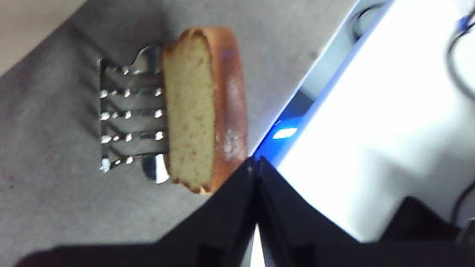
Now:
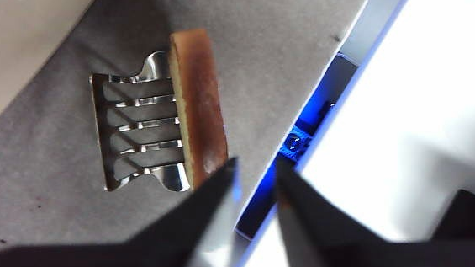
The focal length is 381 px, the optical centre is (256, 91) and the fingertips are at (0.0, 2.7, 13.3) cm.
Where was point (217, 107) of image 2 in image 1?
[242, 95]
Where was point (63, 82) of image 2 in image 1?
[52, 65]
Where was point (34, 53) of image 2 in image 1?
[42, 27]
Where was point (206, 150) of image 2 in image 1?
[228, 132]
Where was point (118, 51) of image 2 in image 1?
[112, 41]
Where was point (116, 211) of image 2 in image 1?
[92, 197]
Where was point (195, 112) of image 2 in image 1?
[224, 96]
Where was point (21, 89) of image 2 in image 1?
[12, 65]
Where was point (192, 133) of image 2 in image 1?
[218, 116]
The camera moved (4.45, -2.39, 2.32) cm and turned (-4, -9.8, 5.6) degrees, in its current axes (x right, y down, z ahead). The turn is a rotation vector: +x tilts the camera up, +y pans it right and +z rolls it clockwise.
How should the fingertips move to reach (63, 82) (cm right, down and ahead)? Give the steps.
Same point in image 1: (52, 65)
Lens distortion: small
Corrected for the turn = (52, 65) rotated by (4, 9.8, -5.6) degrees = (126, 57)
Shift in x = 126 − 63 = 63 px
Pixels from centre = 126 − 256 = -130 px
Depth = (focal length × move right − pixels from centre × move ahead) / shift = (381 × 4.45 − (-130) × 2.32) / 63 = (1695.45 − (-301.6)) / 63 = 1997.05 / 63 = 31.7 cm
Right of the camera ≈ -15.9 cm
Down from the camera ≈ -0.7 cm
From the fingertips = (right, down, depth) − fingertips = (-15.9, -0.7, 31.7) − (0.0, 2.7, 13.3) = (-15.9, -3.4, 18.4) cm
Would the fingertips close on that exact spot? no
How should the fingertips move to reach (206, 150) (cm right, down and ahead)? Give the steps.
Same point in image 1: (228, 132)
Lens distortion: small
Corrected for the turn = (228, 132) rotated by (4, 9.8, -5.6) degrees = (296, 105)
Shift in x = 296 − 206 = 90 px
Pixels from centre = 296 − 256 = 40 px
Depth = (focal length × move right − pixels from centre × move ahead) / shift = (381 × 4.45 − 40 × 2.32) / 90 = (1695.45 − 92.8) / 90 = 1602.65 / 90 = 17.8 cm
Right of the camera = (x − centre x) × depth / focal length = (206 − 256) × 17.8 / 381 = -2.3 cm
Down from the camera = (y − centre y) × depth / focal length = (150 − 91) × 17.8 / 381 = 2.8 cm
From the fingertips = (right, down, depth) − fingertips = (-2.3, 2.8, 17.8) − (0.0, 2.7, 13.3) = (-2.3, 0.1, 4.5) cm
Would the fingertips close on that exact spot? no
